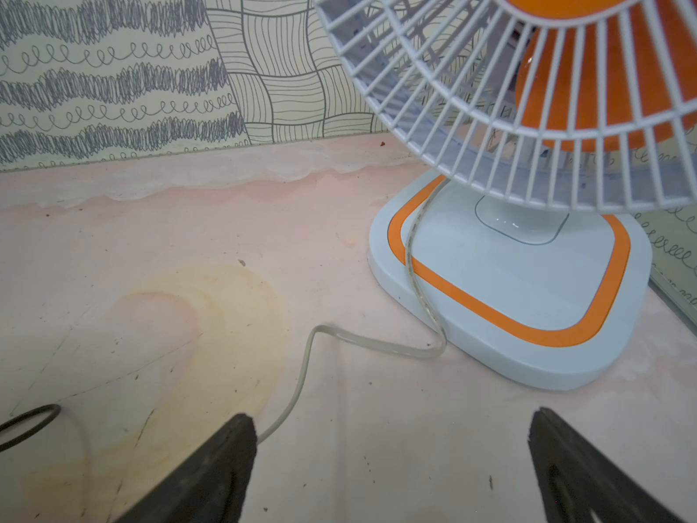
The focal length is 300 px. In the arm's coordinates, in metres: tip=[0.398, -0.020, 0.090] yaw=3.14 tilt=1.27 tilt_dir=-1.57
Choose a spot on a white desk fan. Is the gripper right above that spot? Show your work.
White desk fan: pixel (582, 110)
Spot straight below the gripper: (390, 482)
Gap right in the picture ≈ 0.068 m
Gap up in the picture ≈ 0.076 m
Picture right, in the arm's axes = (cos(yaw), sin(yaw)) = (cos(3.14), sin(3.14)) = (-1.000, 0.002)
Picture up, in the arm's axes = (-sin(yaw), cos(yaw)) = (-0.002, -1.000)
Move = gap right × picture right + gap up × picture up = 0.068 × (-1.000, 0.002) + 0.076 × (-0.002, -1.000) = (-0.068, -0.076) m
New position = tip + move = (0.398, -0.020) + (-0.068, -0.076) = (0.330, -0.096) m
Length of the move = √((-0.068)² + (-0.076)²) = 0.102 m
Lined up (within 0.02 m)? 0.102 ≥ 0.02, so no
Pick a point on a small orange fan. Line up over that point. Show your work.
Small orange fan: pixel (696, 81)
Spot straight below the gripper: (390, 482)
Gap right in the picture ≈ 0.090 m
Gap up in the picture ≈ 0.062 m
Picture right, in the arm's axes = (cos(yaw), sin(yaw)) = (cos(3.14), sin(3.14)) = (-1.000, 0.002)
Picture up, in the arm's axes = (-sin(yaw), cos(yaw)) = (-0.002, -1.000)
Move = gap right × picture right + gap up × picture up = 0.090 × (-1.000, 0.002) + 0.062 × (-0.002, -1.000) = (-0.090, -0.062) m
New position = tip + move = (0.398, -0.020) + (-0.090, -0.062) = (0.308, -0.082) m
Length of the move = √((-0.090)² + (-0.062)²) = 0.109 m
Lined up before the move (within 0.02 m)? 0.109 ≥ 0.02, so no
